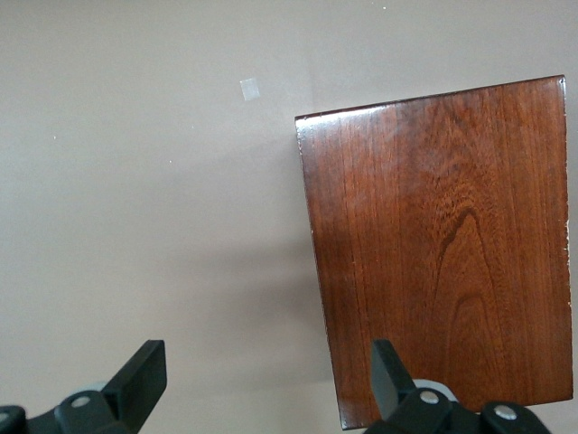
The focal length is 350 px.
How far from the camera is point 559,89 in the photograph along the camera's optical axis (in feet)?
1.07

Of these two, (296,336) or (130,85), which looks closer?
(130,85)

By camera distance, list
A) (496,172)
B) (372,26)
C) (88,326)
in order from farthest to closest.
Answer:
1. (88,326)
2. (372,26)
3. (496,172)

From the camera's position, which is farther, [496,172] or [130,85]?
[130,85]

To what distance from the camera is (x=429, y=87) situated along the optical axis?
1.721 feet

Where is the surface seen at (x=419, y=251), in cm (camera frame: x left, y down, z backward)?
(-12.8, 3.1, -35.1)

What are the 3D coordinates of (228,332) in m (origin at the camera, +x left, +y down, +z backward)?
(0.105, 0.187, -0.586)

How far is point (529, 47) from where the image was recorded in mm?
515

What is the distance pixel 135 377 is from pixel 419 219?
0.959ft

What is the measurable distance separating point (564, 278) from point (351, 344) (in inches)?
9.00

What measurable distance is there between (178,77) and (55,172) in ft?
0.80

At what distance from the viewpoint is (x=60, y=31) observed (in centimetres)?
51.2

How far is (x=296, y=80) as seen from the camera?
0.52m

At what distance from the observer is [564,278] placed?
35.6 cm

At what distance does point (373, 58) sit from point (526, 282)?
0.36 metres

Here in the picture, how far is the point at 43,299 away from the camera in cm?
57.8

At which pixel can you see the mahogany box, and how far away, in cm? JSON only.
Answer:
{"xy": [442, 244], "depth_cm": 34.9}

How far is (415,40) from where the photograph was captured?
0.51 m
